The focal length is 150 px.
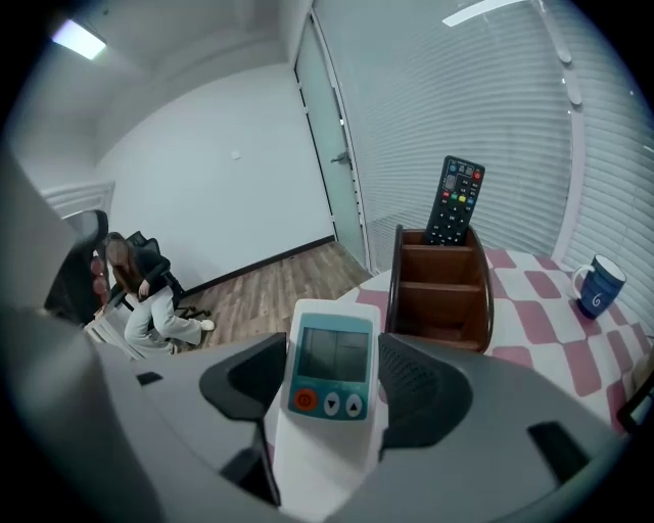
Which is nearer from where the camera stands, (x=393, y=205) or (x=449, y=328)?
(x=449, y=328)

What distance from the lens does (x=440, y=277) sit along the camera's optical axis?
17.8 centimetres

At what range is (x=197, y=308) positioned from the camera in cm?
159.2

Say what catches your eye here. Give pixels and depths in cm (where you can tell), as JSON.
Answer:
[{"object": "white remote control", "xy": [330, 351], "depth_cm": 8.2}, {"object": "wooden container", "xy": [438, 290], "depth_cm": 13.9}, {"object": "worktop", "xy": [542, 319]}]

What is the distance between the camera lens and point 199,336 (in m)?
1.10

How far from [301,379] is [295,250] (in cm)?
218.4

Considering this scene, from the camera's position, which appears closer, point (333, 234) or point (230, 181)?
point (230, 181)

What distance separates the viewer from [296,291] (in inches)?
59.50

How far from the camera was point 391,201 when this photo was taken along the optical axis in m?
0.80

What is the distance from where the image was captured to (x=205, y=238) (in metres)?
1.72

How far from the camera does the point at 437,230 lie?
17.3 centimetres

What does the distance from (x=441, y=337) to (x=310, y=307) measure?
0.19m

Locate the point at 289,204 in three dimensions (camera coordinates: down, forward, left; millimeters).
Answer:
(-717, 1878, 523)

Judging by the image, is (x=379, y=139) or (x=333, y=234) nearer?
(x=379, y=139)

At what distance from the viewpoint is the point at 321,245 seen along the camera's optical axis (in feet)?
7.52

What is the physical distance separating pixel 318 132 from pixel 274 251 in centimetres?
158.0

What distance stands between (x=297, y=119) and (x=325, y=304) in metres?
2.18

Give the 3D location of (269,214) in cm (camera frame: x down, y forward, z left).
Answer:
(-59.9, 185.5, 78.4)
